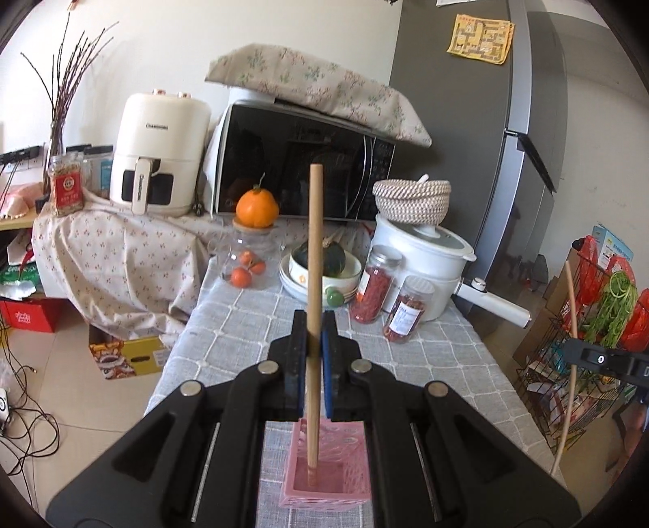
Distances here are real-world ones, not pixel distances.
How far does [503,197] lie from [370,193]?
376mm

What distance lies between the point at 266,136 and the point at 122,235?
38.1 cm

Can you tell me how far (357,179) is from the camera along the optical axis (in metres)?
0.625

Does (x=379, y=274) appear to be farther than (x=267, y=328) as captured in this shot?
Yes

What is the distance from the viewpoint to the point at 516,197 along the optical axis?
479 millimetres

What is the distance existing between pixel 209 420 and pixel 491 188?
29.03 inches

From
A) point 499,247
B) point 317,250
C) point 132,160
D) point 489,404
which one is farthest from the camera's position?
point 499,247

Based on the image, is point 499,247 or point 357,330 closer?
point 357,330

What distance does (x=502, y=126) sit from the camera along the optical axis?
1.527 feet

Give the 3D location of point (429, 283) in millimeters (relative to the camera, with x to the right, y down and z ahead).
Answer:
(208, 50, 411)

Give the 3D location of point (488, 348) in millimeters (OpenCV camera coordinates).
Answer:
(824, 435, 899)

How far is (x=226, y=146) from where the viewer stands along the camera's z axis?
45.0 cm

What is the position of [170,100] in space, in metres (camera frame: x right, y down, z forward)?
(-0.309, -0.333, 0.396)

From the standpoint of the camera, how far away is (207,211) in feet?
1.893

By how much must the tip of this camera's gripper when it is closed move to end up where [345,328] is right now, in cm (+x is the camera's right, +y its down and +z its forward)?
(5.9, 9.9, 31.2)

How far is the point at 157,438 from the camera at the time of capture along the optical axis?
1.85 inches

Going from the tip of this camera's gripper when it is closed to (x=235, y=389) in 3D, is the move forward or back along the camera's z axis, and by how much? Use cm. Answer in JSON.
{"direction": "back", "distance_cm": 6.3}

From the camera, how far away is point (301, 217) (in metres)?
0.613

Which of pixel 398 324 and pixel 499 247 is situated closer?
pixel 398 324

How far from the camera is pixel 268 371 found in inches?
3.00

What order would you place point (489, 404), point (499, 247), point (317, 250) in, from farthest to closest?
point (499, 247) > point (489, 404) > point (317, 250)

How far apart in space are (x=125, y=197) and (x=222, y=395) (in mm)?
570

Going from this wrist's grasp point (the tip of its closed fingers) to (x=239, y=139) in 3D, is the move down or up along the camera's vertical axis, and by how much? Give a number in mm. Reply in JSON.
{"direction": "up", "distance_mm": 270}

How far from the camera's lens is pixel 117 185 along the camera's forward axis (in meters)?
0.430

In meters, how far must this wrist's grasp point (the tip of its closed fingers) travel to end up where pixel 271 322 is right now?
0.304

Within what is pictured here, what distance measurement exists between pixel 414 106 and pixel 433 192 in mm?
541

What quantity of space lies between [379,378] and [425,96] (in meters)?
0.931
